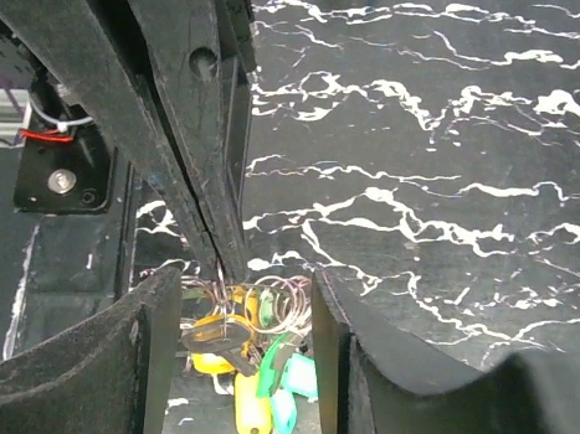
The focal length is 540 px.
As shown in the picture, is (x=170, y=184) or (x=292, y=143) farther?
(x=292, y=143)

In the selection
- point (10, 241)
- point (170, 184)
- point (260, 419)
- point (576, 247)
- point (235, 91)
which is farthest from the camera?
point (576, 247)

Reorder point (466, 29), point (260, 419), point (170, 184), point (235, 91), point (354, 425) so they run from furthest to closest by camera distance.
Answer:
point (466, 29)
point (260, 419)
point (235, 91)
point (170, 184)
point (354, 425)

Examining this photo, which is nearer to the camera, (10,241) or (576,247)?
(10,241)

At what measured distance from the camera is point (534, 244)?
416 mm

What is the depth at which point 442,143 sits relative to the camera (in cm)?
44.8

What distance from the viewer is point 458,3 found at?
519 millimetres

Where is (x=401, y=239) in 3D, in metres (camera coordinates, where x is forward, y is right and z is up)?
(0.408, 0.083, -0.017)

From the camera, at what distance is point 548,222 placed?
426 millimetres

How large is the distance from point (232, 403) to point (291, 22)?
33.3cm

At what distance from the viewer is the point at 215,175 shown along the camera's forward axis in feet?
0.55

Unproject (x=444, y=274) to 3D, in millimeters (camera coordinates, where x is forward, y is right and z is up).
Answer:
(399, 113, -42)

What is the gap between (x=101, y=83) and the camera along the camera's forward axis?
0.15 m

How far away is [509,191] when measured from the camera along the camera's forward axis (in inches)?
17.10

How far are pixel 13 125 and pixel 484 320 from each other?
0.39 m

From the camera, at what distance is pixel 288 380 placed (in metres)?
0.34

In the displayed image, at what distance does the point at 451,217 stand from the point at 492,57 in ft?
0.57

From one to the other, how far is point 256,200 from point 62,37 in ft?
0.92

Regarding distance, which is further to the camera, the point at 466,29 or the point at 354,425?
the point at 466,29

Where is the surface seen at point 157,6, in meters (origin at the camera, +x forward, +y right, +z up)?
(0.133, -0.033, 0.053)

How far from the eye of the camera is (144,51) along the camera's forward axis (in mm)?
151

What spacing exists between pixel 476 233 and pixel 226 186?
0.29 metres

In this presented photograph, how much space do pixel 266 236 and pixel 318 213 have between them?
1.73 inches
